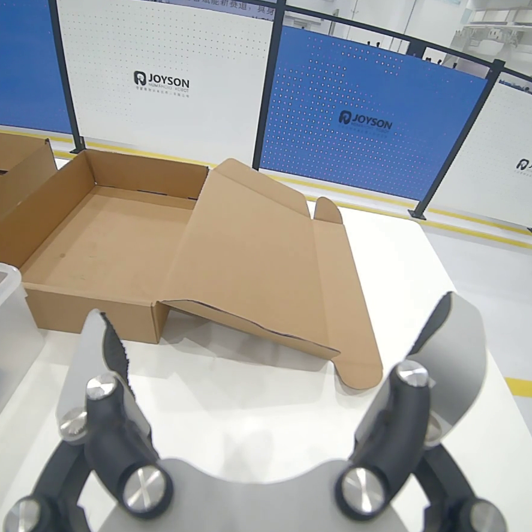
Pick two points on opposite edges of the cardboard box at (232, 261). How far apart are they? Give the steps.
Actual size ≈ 47.7 cm
Endpoints: (4, 217), (360, 286)
Size in pixels = sqrt((360 - 4)^2 + (286 - 217)^2) = 363 px
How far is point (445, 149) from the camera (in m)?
2.08
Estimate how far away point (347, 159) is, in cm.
223.9
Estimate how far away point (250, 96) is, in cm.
200.2
